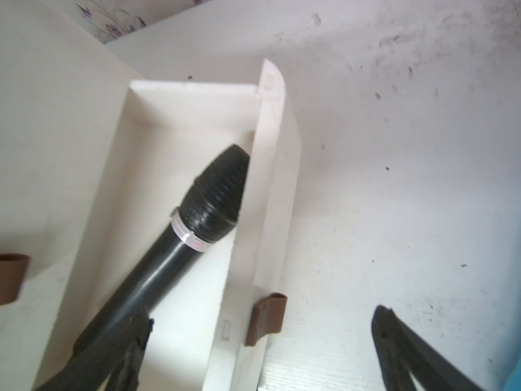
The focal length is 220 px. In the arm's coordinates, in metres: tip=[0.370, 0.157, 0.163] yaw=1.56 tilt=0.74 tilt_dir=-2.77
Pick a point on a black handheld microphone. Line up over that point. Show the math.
Black handheld microphone: pixel (186, 242)
Spot straight below the gripper: (305, 273)
Offset right in the picture ~ -0.069 m
Offset up in the picture ~ 0.029 m
Picture right, in the arm's axes = (cos(yaw), sin(yaw)) = (cos(1.56), sin(1.56)) = (0.011, 1.000)
Picture up, in the arm's axes = (-sin(yaw), cos(yaw)) = (-1.000, 0.011)
Move = offset right * picture right + offset up * picture up = -0.069 * (0.011, 1.000) + 0.029 * (-1.000, 0.011) = (-0.030, -0.069) m
Target = tip + move = (0.370, 0.157) + (-0.030, -0.069) = (0.340, 0.088) m
Distance to move = sqrt((-0.030)**2 + (-0.069)**2) = 0.075 m
Lined up before the move (within 0.02 m)? 0.075 >= 0.02, so no
